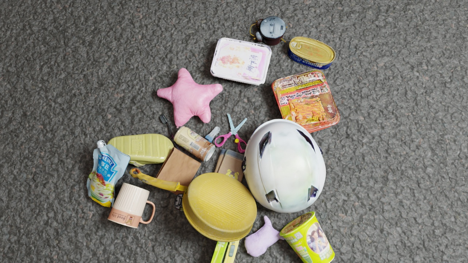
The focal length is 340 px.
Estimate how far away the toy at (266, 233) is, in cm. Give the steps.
Edges: (247, 253), (279, 231)
Real size ≈ 10.5 cm
Size in the image = √((279 - 247)² + (253 - 231)²) = 39 px
Depth = focal length × real size / size in the image = 340 × 10.5 / 39 = 91.5 cm
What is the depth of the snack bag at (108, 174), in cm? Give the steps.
Edges: (114, 146), (93, 200)
Real size ≈ 15.9 cm
Size in the image = √((114 - 93)² + (200 - 146)²) = 58 px
Depth = focal length × real size / size in the image = 340 × 15.9 / 58 = 93.2 cm
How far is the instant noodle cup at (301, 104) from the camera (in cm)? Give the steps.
Edges: (296, 74), (316, 131)
Real size ≈ 18.2 cm
Size in the image = √((316 - 296)² + (131 - 74)²) = 60 px
Depth = focal length × real size / size in the image = 340 × 18.2 / 60 = 103.1 cm
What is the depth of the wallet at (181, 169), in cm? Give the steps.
Edges: (175, 148), (157, 178)
Real size ≈ 10.2 cm
Size in the image = √((175 - 157)² + (178 - 148)²) = 35 px
Depth = focal length × real size / size in the image = 340 × 10.2 / 35 = 99.1 cm
